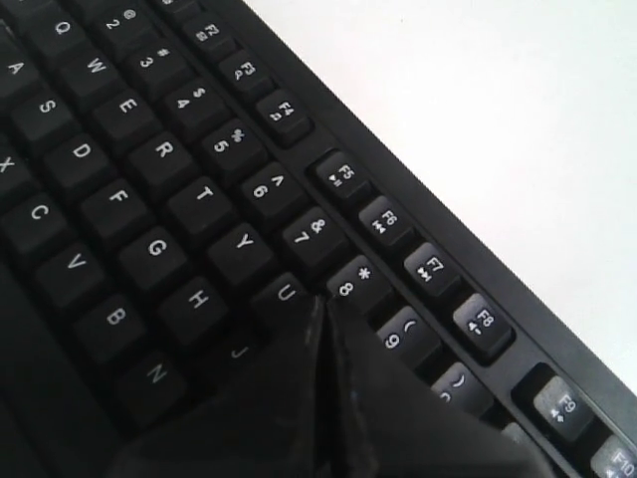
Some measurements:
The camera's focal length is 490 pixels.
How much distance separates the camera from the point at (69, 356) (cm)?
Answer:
about 12.3 centimeters
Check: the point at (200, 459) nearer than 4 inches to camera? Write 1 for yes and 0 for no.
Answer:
1
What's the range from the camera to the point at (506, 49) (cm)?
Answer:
about 20.4 centimeters
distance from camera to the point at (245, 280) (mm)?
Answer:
about 133 millimeters
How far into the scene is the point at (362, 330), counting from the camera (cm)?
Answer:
about 9.6 centimeters
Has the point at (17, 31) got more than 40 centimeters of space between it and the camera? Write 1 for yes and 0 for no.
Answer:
0
